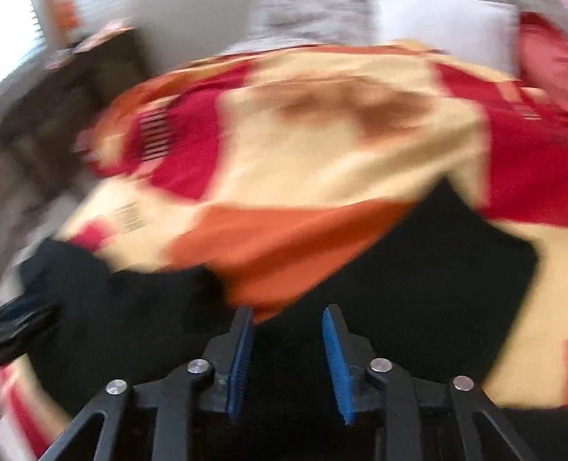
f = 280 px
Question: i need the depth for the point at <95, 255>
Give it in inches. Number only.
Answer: 9.0

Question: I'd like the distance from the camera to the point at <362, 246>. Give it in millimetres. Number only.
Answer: 191

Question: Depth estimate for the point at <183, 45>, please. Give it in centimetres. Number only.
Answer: 121.7

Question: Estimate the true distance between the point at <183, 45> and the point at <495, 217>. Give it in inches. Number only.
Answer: 64.4

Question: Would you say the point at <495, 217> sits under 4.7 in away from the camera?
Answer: No.

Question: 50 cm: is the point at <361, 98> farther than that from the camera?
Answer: No.

